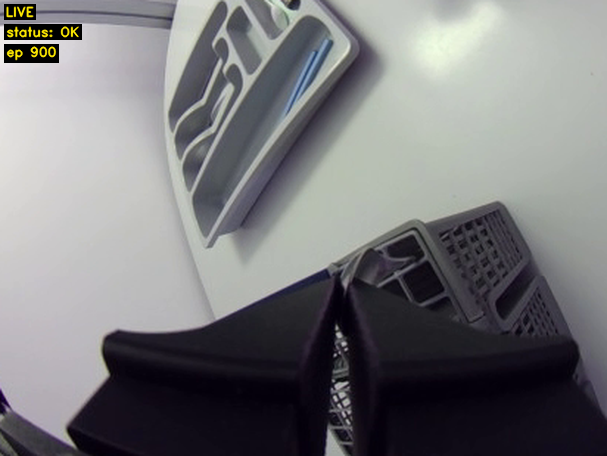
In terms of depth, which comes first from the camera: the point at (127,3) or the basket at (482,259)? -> the basket at (482,259)
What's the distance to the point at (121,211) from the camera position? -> about 679 mm
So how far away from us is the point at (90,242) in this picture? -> about 608 mm
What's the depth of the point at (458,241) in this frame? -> about 146 mm
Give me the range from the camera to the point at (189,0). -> about 607 mm
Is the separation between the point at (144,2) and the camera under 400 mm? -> no
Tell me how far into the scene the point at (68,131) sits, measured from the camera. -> about 671 mm
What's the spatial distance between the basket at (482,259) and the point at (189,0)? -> about 787 mm
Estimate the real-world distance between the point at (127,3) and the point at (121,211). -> about 526 mm
